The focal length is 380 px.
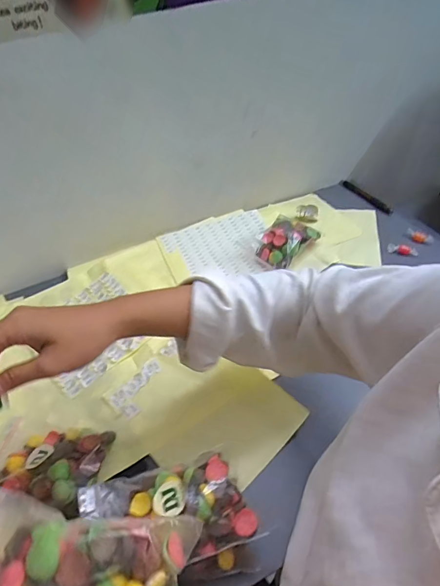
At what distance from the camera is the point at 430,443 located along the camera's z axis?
0.234 meters

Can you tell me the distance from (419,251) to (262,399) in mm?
375

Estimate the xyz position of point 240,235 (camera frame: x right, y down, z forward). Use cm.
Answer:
(3.7, -10.2, 67.4)

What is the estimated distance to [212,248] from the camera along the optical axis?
657 millimetres

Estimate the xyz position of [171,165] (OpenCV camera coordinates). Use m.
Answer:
(-0.100, -0.264, 0.790)

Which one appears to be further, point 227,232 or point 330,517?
point 227,232

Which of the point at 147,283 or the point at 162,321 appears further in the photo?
the point at 147,283

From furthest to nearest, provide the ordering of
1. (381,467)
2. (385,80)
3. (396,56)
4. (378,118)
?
1. (378,118)
2. (385,80)
3. (396,56)
4. (381,467)

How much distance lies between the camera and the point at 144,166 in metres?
0.804

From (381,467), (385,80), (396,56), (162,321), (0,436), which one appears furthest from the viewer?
(385,80)

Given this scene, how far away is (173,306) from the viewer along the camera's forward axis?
32.9 cm

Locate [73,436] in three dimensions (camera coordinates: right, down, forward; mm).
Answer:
(-158, 154, 411)

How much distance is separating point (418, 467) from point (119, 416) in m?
0.325

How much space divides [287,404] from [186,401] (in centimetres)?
12.0

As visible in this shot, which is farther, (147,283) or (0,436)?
(147,283)

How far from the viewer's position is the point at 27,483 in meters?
0.378

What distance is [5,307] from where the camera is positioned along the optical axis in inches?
23.50

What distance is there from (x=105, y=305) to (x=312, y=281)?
19.1cm

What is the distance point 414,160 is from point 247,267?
588 mm

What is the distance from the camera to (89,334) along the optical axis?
0.981ft

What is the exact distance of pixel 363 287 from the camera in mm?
318

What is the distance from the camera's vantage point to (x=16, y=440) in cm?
43.9

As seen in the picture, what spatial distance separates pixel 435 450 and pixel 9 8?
55.5 centimetres
